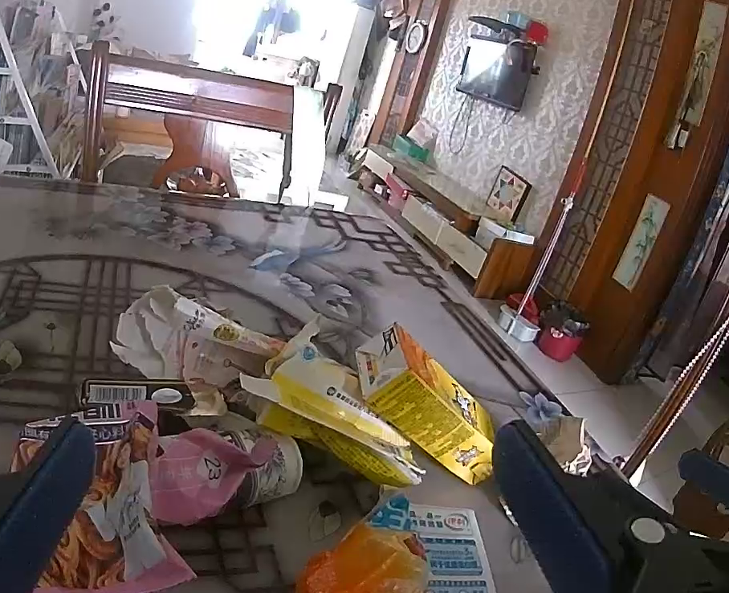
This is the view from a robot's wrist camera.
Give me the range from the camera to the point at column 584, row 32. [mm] Approx. 2504 millimeters
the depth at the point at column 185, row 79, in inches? Approx. 27.1 inches
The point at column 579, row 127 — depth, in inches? Approx. 102.8 inches
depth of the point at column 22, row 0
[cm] Approx. 96.1 centimeters
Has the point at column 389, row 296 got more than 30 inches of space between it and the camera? Nope
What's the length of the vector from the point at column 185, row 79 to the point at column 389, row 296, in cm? Approx. 46.7 centimeters
